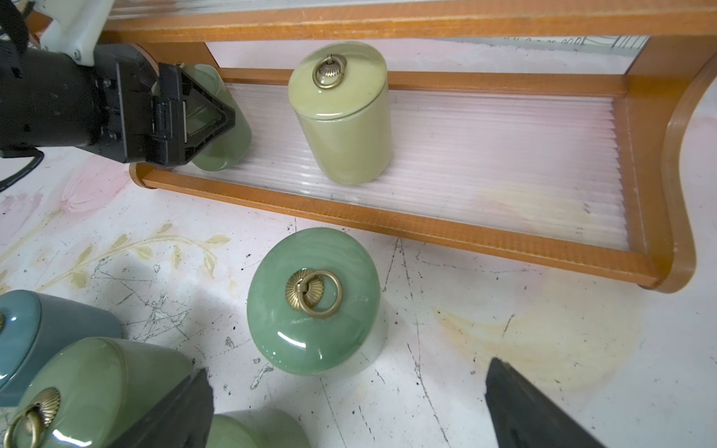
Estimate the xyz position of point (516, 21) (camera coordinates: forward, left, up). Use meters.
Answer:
(0.128, -0.070, 0.084)

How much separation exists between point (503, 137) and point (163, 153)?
0.981ft

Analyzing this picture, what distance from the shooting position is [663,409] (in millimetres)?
185

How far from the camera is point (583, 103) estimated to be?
289 millimetres

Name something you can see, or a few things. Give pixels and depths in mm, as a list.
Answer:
- sage green canister (313, 302): 152 mm
- pale yellow-green canister (342, 114): 203 mm

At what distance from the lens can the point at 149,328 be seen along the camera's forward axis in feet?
0.872

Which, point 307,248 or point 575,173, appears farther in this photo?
point 575,173

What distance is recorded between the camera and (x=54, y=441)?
151 millimetres

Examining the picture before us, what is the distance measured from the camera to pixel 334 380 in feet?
0.726

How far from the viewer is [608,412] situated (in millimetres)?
189

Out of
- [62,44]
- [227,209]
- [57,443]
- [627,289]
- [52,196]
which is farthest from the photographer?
[52,196]

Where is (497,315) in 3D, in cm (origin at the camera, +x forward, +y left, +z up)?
(22.3, -10.5, -6.4)

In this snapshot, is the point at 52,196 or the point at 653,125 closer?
the point at 653,125

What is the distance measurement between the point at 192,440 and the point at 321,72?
206 mm

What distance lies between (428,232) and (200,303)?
0.722ft

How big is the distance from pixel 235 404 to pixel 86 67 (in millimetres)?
252

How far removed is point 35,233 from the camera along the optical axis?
0.347 metres

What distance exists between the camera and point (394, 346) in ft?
0.737
